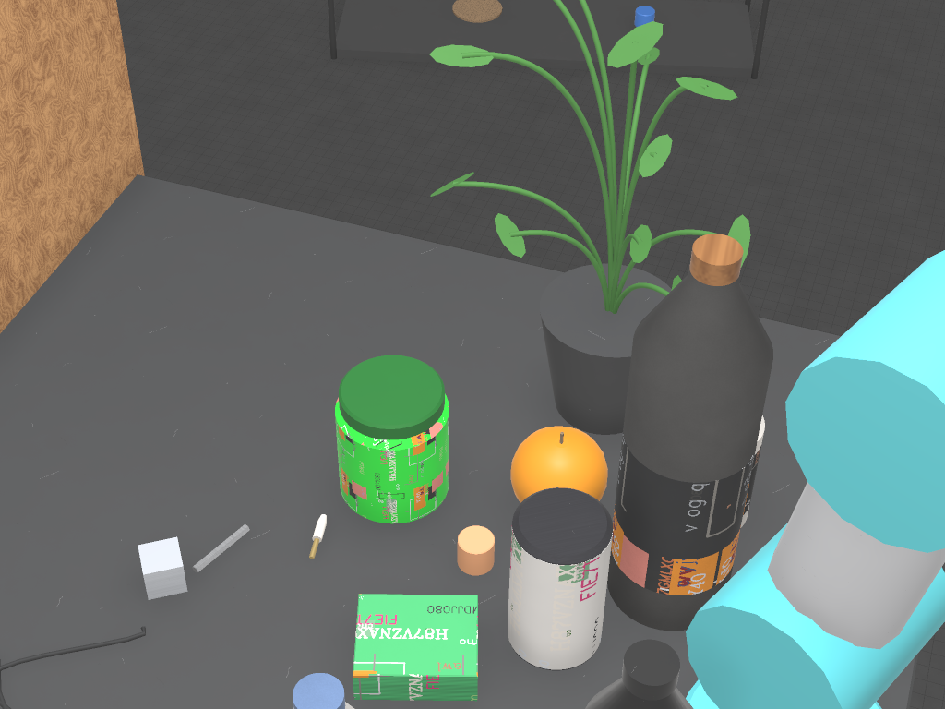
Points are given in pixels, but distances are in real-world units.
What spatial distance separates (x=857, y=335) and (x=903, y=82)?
2.164 metres

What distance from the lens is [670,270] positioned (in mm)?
2367

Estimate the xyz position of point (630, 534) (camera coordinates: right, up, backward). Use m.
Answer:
(0.108, -0.122, -1.059)

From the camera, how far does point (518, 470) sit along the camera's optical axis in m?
1.150

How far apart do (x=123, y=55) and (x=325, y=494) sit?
483 mm

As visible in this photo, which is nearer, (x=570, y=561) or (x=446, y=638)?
(x=570, y=561)

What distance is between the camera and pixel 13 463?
1.214 metres

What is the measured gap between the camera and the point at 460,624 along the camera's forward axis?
1.069 m

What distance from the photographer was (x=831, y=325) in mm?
2280

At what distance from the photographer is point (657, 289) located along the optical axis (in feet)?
3.732

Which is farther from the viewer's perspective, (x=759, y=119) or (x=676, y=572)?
(x=759, y=119)

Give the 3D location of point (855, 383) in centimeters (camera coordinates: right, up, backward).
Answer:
(17.6, -1.3, -71.5)

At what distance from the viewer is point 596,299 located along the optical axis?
121.4cm

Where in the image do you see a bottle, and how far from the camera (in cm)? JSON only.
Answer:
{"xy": [688, 441], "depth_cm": 97.4}

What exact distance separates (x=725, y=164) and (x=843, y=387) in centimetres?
189.4

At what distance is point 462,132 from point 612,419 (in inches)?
57.86

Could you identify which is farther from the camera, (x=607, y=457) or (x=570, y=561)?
(x=607, y=457)

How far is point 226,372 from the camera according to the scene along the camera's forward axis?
50.91 inches
